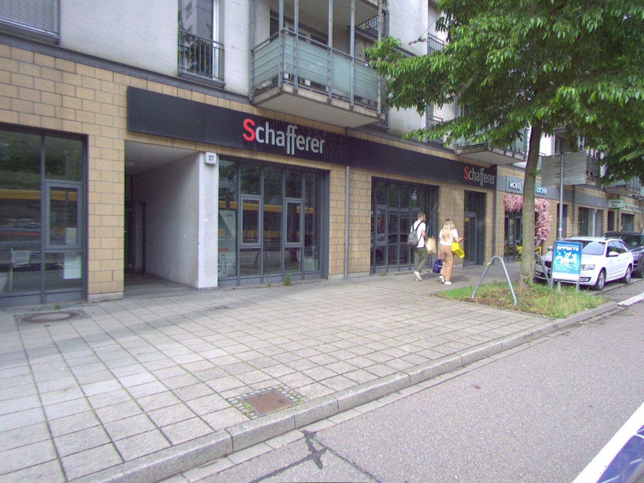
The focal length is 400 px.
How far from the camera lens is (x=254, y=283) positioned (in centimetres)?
1005

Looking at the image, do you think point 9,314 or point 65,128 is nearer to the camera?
point 9,314

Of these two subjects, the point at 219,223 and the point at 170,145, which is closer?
the point at 170,145

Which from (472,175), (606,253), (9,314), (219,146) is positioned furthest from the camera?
(472,175)

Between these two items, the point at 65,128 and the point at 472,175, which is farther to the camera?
the point at 472,175

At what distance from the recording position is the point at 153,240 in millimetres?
11137

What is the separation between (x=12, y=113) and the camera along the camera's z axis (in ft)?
21.6

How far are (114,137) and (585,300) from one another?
9838mm

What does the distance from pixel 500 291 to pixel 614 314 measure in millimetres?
2155

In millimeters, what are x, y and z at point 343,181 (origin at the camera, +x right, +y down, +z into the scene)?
(633, -1638, 11344)

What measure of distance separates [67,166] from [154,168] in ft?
6.71

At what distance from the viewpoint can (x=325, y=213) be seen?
37.3 feet

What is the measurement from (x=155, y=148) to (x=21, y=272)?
3855 mm

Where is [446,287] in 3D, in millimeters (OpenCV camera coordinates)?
(3185, 1120, 10160)

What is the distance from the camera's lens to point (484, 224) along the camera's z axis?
16.8m

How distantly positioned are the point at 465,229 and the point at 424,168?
4.12 m

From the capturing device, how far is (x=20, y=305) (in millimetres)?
6991

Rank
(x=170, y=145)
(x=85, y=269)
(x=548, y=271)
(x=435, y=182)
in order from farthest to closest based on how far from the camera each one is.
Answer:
(x=435, y=182)
(x=548, y=271)
(x=170, y=145)
(x=85, y=269)

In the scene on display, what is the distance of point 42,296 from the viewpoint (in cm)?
724

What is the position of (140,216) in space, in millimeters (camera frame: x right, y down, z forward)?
(-5709, -749, 12649)

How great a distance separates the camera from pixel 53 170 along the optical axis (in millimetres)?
11275

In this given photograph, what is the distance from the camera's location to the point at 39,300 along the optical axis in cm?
720

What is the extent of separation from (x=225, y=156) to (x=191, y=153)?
76 cm
